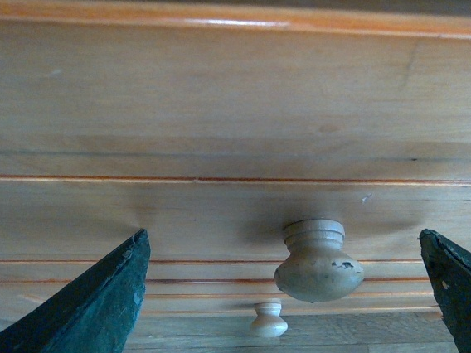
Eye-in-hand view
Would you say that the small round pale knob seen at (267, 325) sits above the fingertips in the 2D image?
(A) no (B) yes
A
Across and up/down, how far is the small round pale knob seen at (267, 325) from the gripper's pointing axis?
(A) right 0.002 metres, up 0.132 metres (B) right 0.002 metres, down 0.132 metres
B
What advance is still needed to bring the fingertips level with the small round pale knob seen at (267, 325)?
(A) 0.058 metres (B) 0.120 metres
A
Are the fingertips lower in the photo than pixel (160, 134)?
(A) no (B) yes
B
